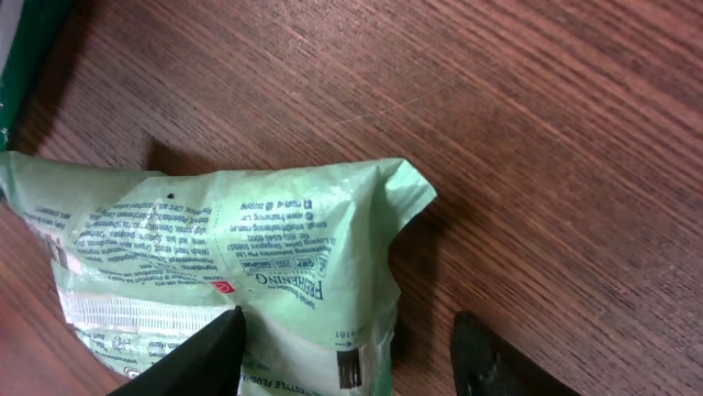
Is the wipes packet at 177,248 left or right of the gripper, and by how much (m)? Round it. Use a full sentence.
For the fingers to line up with the wipes packet at 177,248, the hand should shift 0.04 m to the left.
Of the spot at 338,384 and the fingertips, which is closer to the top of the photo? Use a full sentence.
The fingertips are nearer the top of the photo than the spot at 338,384.
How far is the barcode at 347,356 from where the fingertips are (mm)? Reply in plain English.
Straight-line range from the fingertips to the barcode at 347,356: 18 mm.
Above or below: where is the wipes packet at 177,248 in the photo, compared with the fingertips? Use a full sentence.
The wipes packet at 177,248 appears above the fingertips in the photo.
